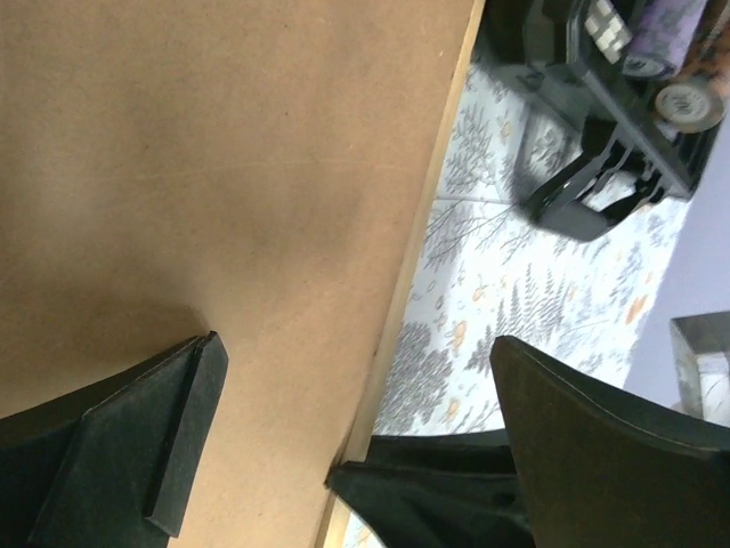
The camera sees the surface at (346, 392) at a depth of 8.2 inches.
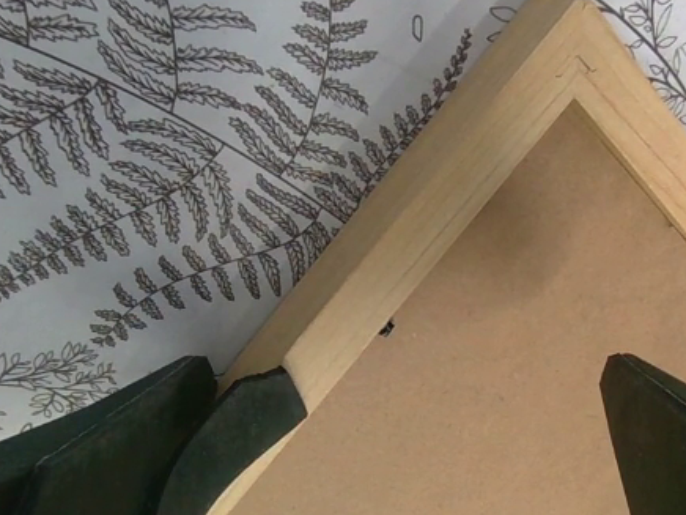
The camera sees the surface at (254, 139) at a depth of 5.4 inches.
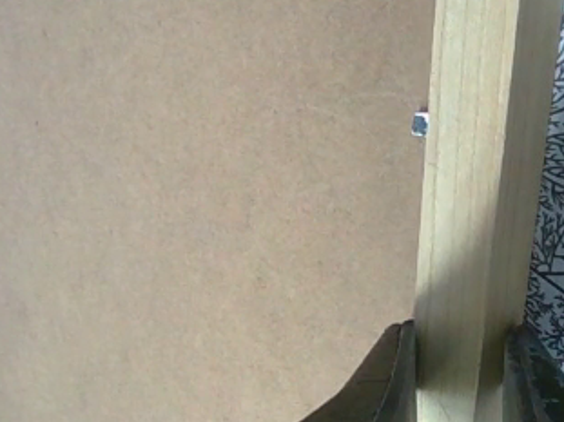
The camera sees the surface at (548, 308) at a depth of 5.5 inches.
